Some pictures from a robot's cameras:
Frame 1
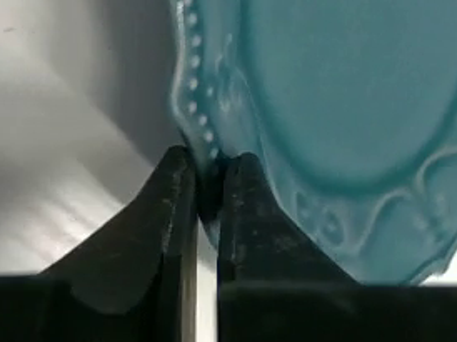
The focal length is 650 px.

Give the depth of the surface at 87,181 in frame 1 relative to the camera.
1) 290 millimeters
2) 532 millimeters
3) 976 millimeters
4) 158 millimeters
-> 4
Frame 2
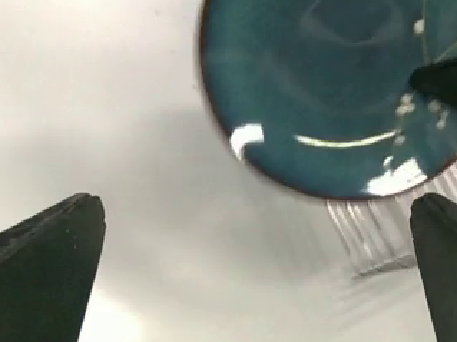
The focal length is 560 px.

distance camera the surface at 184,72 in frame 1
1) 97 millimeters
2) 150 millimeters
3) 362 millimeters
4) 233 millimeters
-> 2
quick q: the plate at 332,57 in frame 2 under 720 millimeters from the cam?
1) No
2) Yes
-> 2
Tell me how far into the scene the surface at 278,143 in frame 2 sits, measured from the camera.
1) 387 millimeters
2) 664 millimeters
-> 1
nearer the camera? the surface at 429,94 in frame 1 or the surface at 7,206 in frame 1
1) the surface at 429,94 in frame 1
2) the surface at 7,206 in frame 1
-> 2
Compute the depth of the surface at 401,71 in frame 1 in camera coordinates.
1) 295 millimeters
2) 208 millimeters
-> 2
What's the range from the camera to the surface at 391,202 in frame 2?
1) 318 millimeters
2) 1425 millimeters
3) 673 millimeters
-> 3
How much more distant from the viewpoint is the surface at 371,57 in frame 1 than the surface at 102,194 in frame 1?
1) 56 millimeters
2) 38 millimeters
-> 2
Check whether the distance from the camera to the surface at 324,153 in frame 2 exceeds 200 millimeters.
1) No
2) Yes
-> 2
